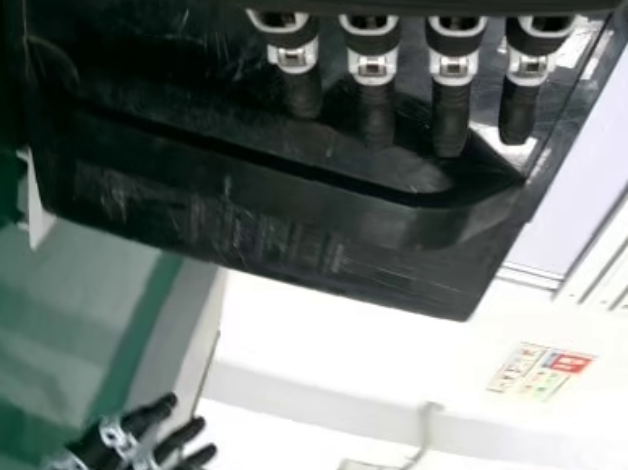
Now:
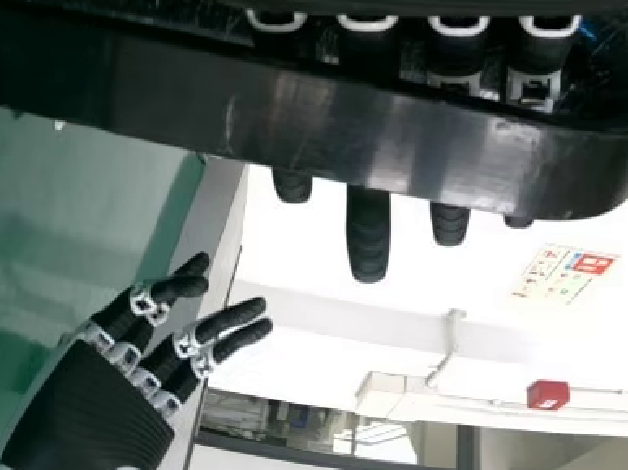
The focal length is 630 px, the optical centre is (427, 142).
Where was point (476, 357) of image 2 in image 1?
[451, 451]
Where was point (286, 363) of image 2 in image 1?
[262, 448]
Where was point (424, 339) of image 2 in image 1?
[399, 431]
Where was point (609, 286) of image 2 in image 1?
[586, 386]
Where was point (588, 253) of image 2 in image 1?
[564, 353]
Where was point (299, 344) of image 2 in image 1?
[274, 429]
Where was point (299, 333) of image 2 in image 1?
[274, 418]
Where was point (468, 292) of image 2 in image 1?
[444, 385]
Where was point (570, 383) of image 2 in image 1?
out of view
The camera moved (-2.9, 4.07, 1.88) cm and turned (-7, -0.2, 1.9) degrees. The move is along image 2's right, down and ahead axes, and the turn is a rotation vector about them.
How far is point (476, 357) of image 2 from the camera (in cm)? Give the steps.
Match in image 1: (451, 451)
Lens distortion: too large to triangulate
Depth ≈ 132.7 cm
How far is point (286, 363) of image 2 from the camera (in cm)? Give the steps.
Match in image 1: (262, 448)
Lens distortion: too large to triangulate
Depth ≈ 142.4 cm
